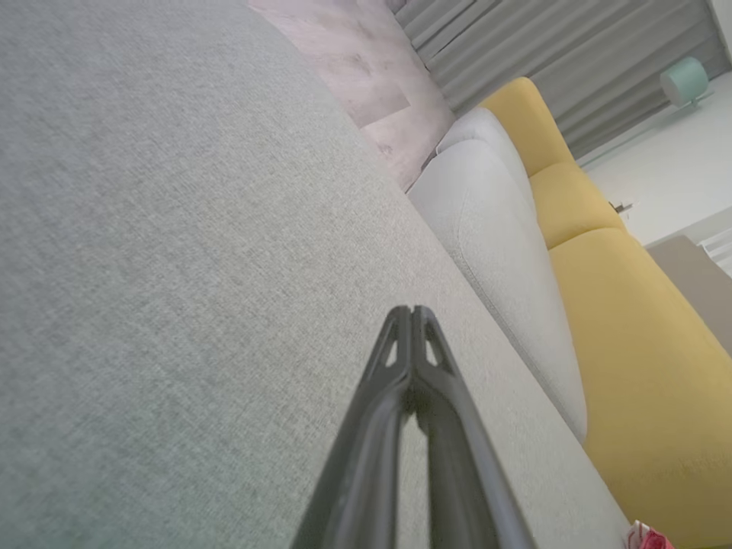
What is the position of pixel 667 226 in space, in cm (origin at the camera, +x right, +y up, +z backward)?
(147.5, 23.9, -165.1)

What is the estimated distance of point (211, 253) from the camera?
17.2 centimetres

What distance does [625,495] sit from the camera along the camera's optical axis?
2.190 ft

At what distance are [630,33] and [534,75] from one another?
30.60 inches

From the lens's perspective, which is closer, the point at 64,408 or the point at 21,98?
the point at 64,408

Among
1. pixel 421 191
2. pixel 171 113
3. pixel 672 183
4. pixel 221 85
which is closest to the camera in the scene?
pixel 171 113

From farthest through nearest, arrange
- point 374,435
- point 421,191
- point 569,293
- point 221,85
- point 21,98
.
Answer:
point 569,293 → point 421,191 → point 221,85 → point 21,98 → point 374,435

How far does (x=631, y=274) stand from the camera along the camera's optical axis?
3.697 ft

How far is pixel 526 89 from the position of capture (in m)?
2.446

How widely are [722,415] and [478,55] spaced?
3.306 metres

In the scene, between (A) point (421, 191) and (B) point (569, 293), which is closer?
(A) point (421, 191)

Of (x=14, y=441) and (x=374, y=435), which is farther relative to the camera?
(x=14, y=441)

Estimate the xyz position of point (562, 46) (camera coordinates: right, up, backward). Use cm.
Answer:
(160.5, 187.8, -291.4)

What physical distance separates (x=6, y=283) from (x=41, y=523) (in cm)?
6.9

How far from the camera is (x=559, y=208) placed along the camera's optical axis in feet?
6.053

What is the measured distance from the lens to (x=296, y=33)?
1362mm

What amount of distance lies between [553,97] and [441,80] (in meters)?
0.991

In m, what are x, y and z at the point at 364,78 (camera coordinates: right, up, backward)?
(-0.005, 0.892, -1.739)

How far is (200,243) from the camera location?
170 mm

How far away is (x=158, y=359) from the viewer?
137mm

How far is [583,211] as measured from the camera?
1.653 metres

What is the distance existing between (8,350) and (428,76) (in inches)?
135.79

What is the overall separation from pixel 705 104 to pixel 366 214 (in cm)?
354.0
